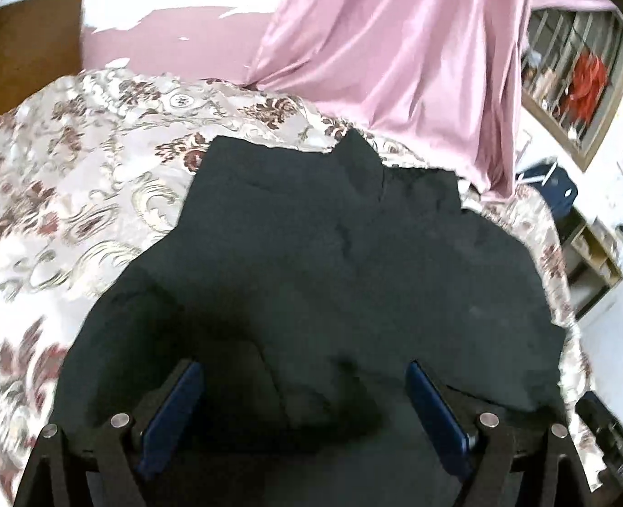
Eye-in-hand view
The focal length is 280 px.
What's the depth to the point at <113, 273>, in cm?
About 15.5cm from the camera.
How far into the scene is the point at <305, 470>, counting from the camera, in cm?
That's 9.8cm.
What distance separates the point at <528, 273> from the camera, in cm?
It's roughly 28.9cm from the lens.
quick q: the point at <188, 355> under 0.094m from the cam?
Nope.
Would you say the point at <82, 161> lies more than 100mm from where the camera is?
Yep.
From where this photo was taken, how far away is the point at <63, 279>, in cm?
Its depth is about 13.1cm.
